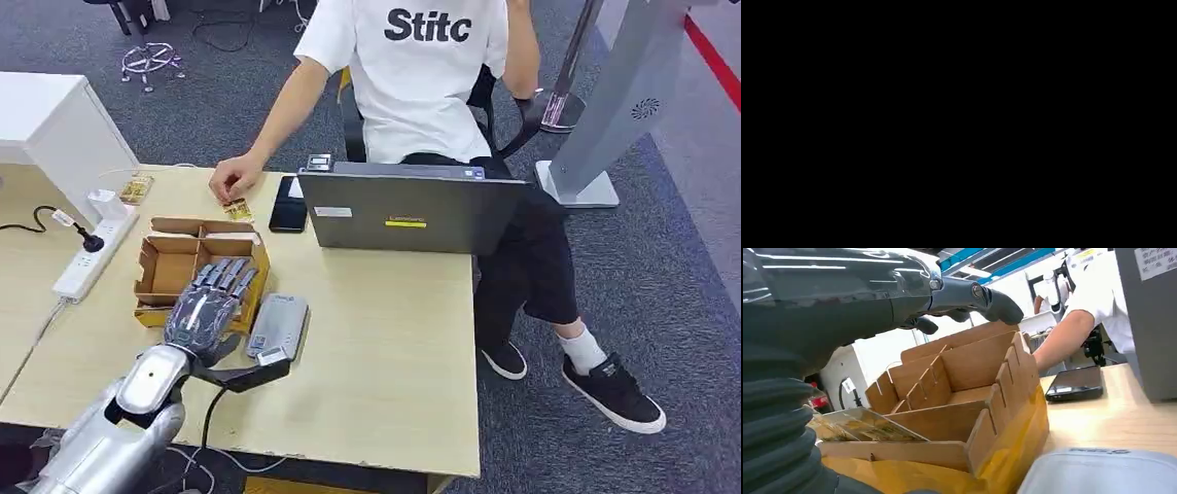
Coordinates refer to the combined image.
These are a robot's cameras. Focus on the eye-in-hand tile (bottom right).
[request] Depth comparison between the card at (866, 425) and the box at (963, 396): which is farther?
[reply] The box.
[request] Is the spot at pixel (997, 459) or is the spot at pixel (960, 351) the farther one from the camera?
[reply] The spot at pixel (960, 351).
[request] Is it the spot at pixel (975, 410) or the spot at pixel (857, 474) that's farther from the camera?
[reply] The spot at pixel (857, 474).
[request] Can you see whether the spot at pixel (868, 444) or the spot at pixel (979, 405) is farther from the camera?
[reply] The spot at pixel (868, 444).
